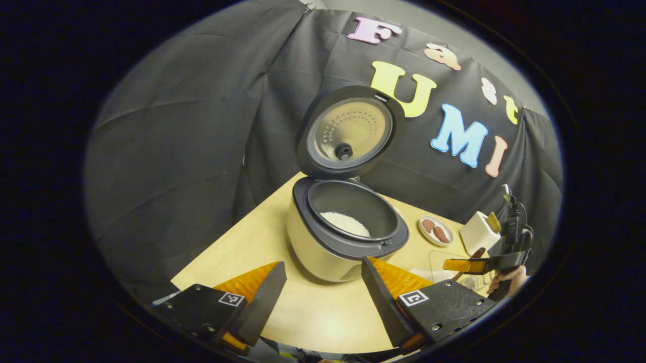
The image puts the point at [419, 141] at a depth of 0.71 m.
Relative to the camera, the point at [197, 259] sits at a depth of 0.24 m.
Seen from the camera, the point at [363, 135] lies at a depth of 0.38 m.
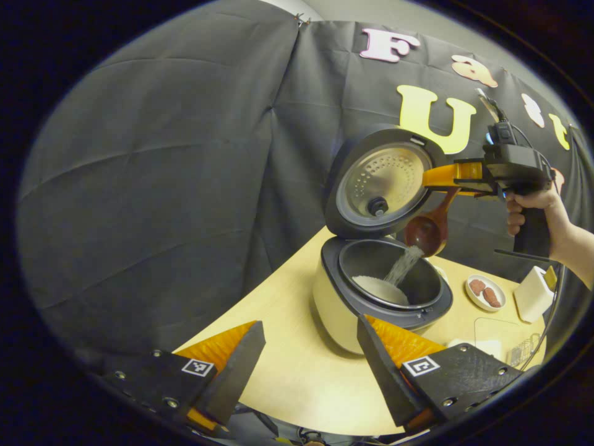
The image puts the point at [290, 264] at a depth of 0.56 m.
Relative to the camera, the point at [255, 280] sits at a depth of 1.09 m.
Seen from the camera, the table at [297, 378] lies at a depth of 0.23 m.
